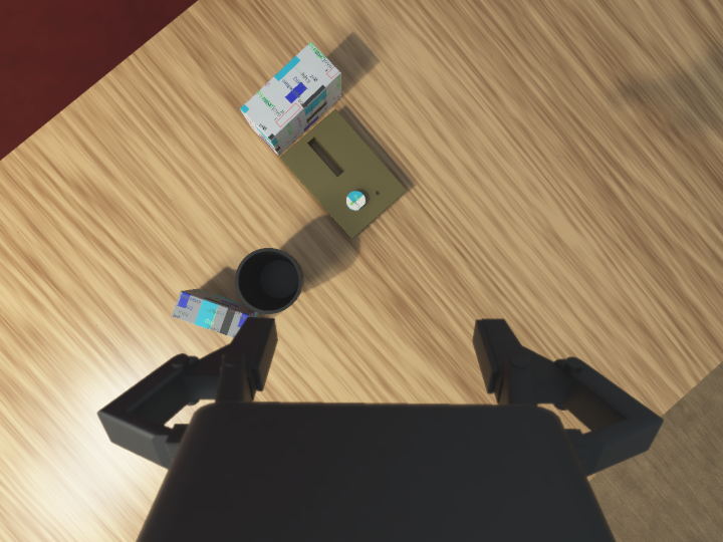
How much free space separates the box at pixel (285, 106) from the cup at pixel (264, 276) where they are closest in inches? 4.2
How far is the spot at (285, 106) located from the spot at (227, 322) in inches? 8.7
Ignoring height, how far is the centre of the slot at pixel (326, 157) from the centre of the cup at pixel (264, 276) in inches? 5.7
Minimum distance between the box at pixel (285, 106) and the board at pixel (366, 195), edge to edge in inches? 0.2
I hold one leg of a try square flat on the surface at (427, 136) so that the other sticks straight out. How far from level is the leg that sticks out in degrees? 90
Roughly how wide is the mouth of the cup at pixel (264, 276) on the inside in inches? 2.2
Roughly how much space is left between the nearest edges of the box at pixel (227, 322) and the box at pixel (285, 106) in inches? 6.7
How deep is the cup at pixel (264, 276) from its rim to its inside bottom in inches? 2.8
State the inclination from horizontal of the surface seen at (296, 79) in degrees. 0
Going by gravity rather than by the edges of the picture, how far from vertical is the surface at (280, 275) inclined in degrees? 90
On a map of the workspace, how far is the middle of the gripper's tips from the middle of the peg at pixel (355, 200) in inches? 3.7
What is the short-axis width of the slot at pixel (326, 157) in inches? 0.4
